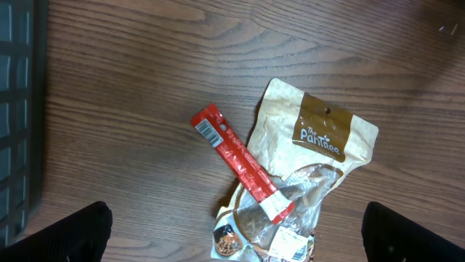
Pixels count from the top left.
the red stick packet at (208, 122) left/right from fingers: 28 mm to the left
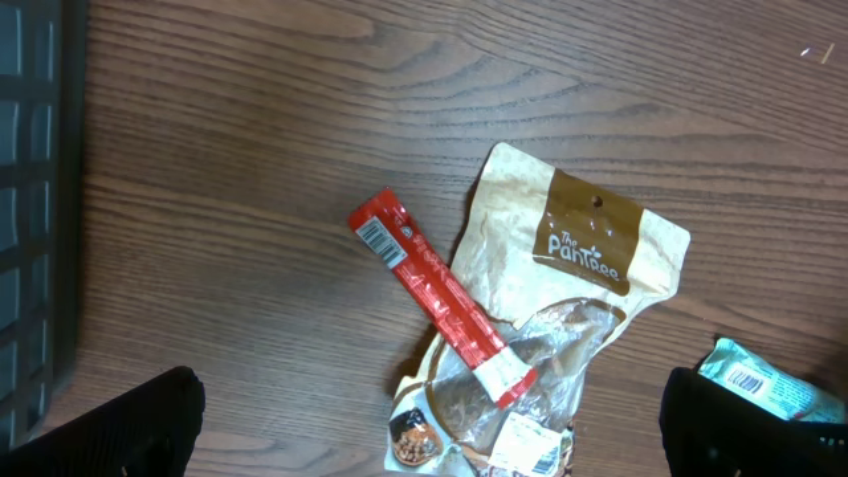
the red stick packet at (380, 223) left/right from fingers: 28 mm to the left
